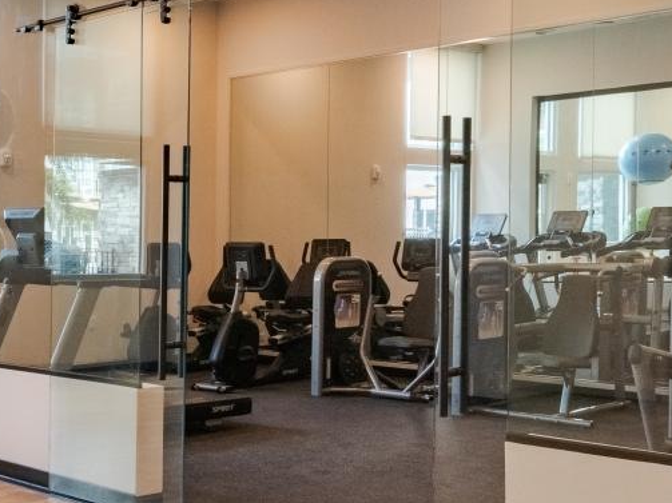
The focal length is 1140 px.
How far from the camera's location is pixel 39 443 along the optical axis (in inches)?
203

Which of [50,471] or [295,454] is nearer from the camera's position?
[50,471]

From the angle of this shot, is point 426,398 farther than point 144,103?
Yes

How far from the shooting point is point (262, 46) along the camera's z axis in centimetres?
989

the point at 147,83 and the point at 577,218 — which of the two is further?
the point at 147,83

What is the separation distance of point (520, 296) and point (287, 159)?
21.2 feet

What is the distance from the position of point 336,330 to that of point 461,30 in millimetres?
3721

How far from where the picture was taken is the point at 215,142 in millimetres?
10143

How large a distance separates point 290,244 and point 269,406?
2507 mm

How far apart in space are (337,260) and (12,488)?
3.72m

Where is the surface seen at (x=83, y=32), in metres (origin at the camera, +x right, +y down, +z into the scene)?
(-1.12, -0.99, 5.02)

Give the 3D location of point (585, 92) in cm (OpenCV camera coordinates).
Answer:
(70, -47, 368)

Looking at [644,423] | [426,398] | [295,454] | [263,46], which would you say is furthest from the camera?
[263,46]

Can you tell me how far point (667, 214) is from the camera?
141 inches

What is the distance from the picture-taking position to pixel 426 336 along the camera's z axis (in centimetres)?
855

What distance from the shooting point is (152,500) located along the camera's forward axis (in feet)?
15.8

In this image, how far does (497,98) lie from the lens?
441 cm

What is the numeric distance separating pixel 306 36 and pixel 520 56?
5995 mm

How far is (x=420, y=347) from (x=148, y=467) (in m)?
4.10

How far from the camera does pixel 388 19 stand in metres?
9.09

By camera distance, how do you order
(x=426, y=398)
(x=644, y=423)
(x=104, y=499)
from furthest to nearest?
(x=426, y=398) > (x=104, y=499) > (x=644, y=423)

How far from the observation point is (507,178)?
3951 millimetres

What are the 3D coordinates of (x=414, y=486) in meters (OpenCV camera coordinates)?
(0.32, 1.07, 5.56)
